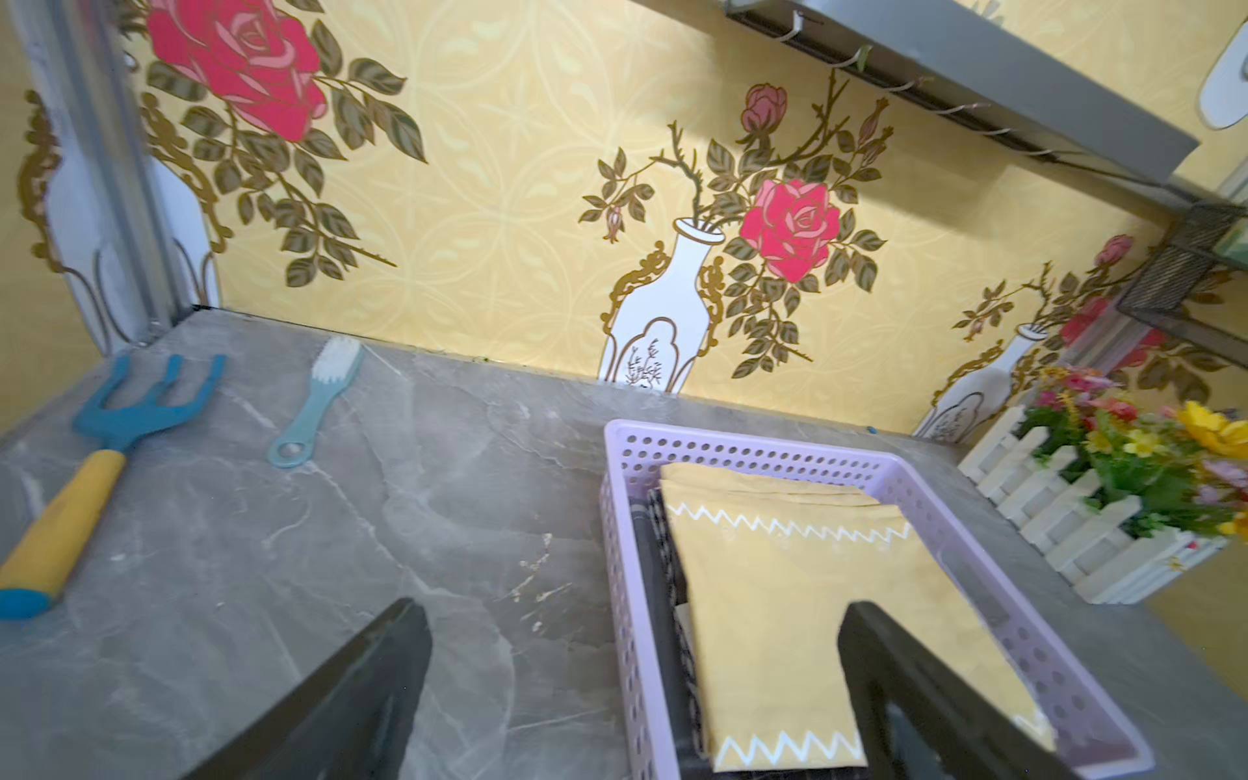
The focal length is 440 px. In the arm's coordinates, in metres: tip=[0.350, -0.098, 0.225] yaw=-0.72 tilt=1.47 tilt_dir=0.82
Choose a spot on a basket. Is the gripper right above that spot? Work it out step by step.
Basket: pixel (1102, 745)
Going straight down, the gripper lands: below the image
Error right in the image ≈ 0.386 m
Error up in the image ≈ 0.068 m
Image right, in the arm's axes = (cos(yaw), sin(yaw)) = (cos(-0.72), sin(-0.72)) = (0.752, -0.659)
Image up, in the arm's axes = (-sin(yaw), cos(yaw)) = (0.659, 0.752)
Move = error right × image right + error up × image up = 0.386 × (0.752, -0.659) + 0.068 × (0.659, 0.752) = (0.335, -0.203) m
Goal = tip + move = (0.350, -0.098) + (0.335, -0.203) = (0.685, -0.301) m
Distance to move = √(0.335² + (-0.203)²) = 0.392 m
Lined up (within 0.02 m)? 0.392 ≥ 0.02, so no
